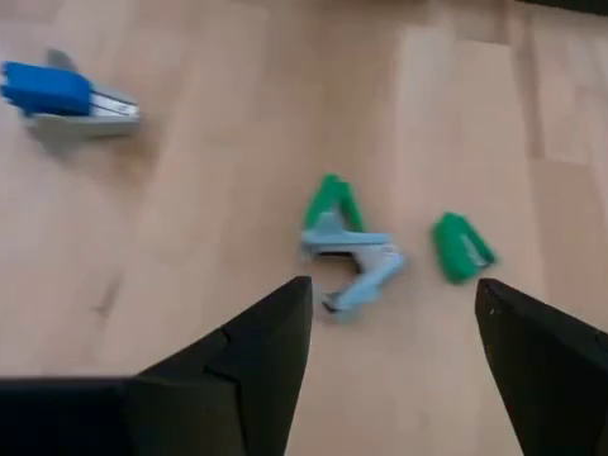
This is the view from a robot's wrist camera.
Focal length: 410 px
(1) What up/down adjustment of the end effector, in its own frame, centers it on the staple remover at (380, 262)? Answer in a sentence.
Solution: The gripper's vertical error to the staple remover at (380, 262), expressed in its own frame, is 3.8 cm down.
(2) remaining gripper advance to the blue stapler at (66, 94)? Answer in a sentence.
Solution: The forward distance from the fingertips along the tool axis to the blue stapler at (66, 94) is 12.8 cm.
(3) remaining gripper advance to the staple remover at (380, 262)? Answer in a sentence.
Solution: The forward distance from the fingertips along the tool axis to the staple remover at (380, 262) is 10.1 cm.
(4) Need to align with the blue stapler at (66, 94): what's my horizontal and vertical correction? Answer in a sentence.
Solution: Lining up the fingers on the blue stapler at (66, 94) means moving them 16.5 cm left and 4.6 cm up.
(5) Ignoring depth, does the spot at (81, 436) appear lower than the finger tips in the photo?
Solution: Yes.
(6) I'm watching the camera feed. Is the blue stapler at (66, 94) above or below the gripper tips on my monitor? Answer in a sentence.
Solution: The blue stapler at (66, 94) appears above the gripper tips in the image.
